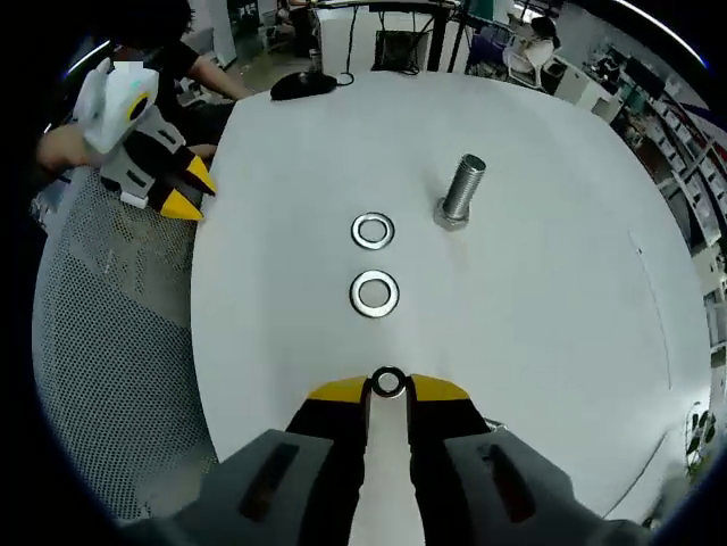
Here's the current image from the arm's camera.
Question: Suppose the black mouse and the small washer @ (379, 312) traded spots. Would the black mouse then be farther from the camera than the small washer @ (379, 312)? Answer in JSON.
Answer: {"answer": "no"}

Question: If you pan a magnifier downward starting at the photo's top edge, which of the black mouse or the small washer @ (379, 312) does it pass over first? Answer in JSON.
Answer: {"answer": "the black mouse"}

